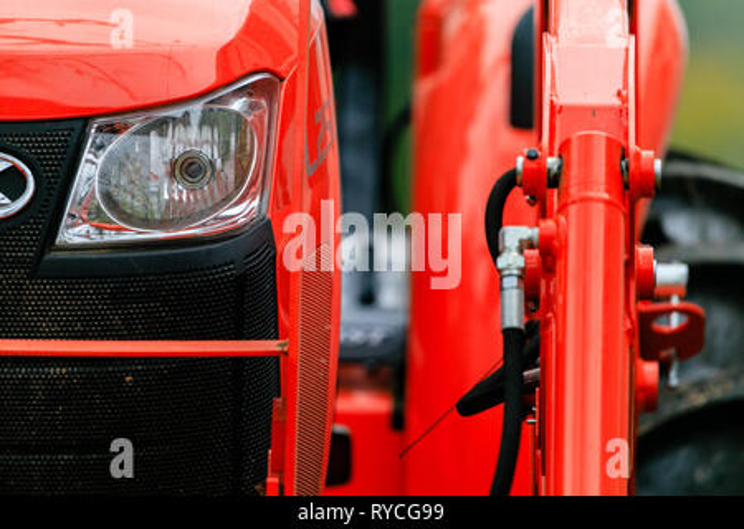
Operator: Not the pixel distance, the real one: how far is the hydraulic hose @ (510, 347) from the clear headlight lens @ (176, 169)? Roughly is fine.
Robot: Around 0.4 metres.
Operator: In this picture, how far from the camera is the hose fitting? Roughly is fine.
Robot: Around 1.5 metres.
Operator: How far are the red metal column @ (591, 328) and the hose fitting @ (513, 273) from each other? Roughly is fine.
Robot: Around 0.1 metres.
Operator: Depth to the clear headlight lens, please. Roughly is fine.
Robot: Around 1.6 metres.
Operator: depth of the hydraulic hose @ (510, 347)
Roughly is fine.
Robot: Around 1.5 metres.
